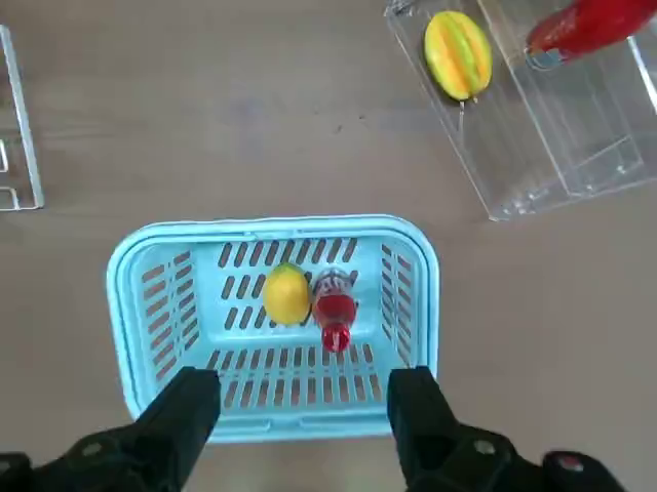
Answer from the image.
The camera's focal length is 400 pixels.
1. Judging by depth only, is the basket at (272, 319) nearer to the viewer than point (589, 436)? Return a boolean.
True
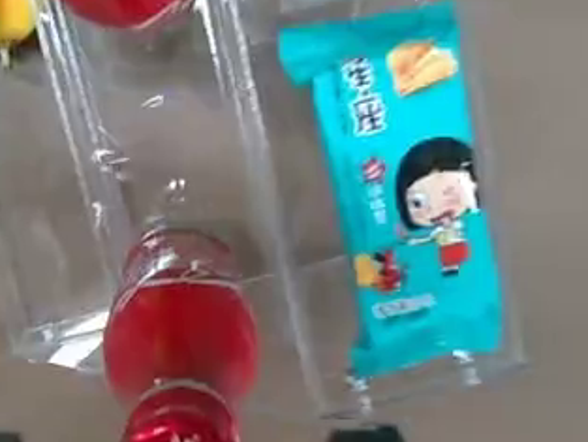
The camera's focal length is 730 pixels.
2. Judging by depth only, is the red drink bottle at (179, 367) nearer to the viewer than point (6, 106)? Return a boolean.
True
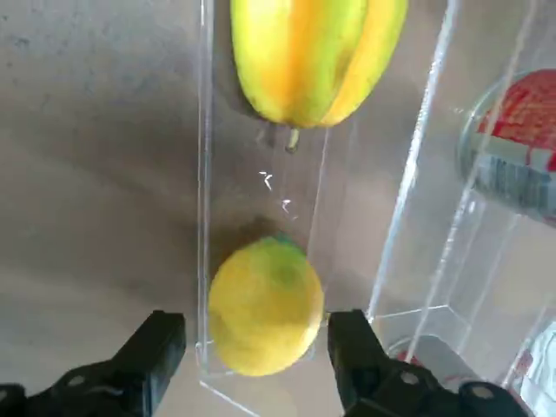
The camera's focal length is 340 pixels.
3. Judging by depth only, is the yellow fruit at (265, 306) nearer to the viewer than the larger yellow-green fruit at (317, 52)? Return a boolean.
False
